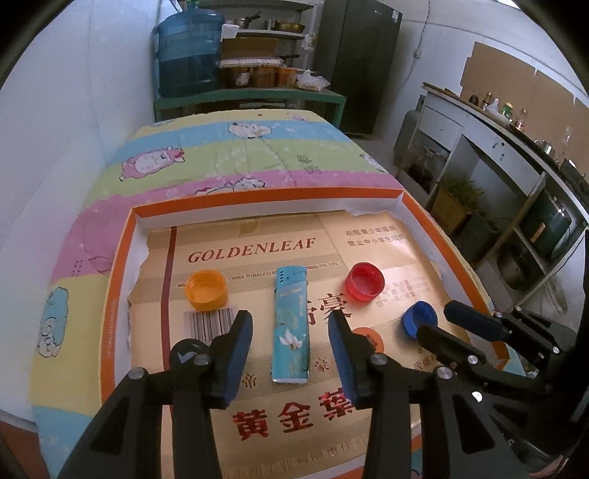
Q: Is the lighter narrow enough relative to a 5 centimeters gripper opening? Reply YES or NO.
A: YES.
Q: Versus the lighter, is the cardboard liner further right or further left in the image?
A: right
